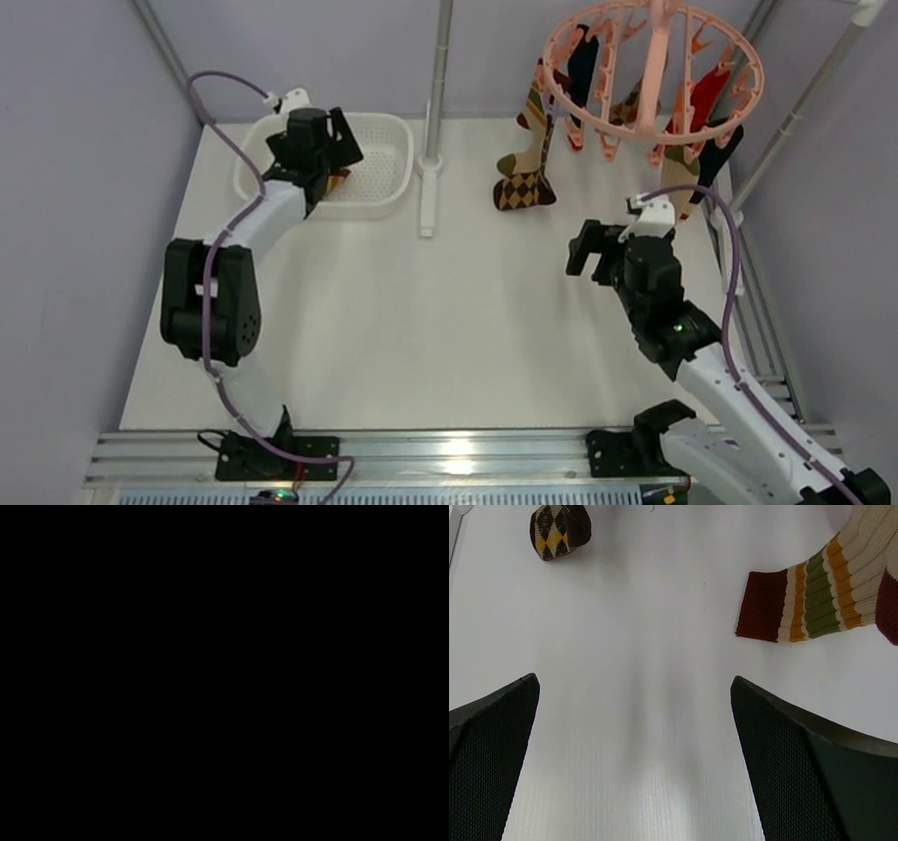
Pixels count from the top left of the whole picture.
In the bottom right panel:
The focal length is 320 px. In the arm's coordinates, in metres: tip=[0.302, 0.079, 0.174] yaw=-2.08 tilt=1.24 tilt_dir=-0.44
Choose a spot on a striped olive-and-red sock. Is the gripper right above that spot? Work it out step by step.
Striped olive-and-red sock: pixel (813, 594)
Where the gripper would land: (669, 723)
Offset right in the image ≈ 0.126 m
Offset up in the image ≈ 0.096 m
Image right, in the arm's axes = (cos(yaw), sin(yaw)) = (cos(-2.08), sin(-2.08)) = (-0.487, -0.873)
Image up, in the arm's axes = (-sin(yaw), cos(yaw)) = (0.873, -0.487)
Move = offset right * image right + offset up * image up = 0.126 * (-0.487, -0.873) + 0.096 * (0.873, -0.487) = (0.022, -0.157) m
New position = tip + move = (0.302, 0.079) + (0.022, -0.157) = (0.324, -0.078) m
Distance to move = sqrt(0.022^2 + (-0.157)^2) = 0.159 m
Lined up (within 0.02 m)? 0.159 >= 0.02, so no
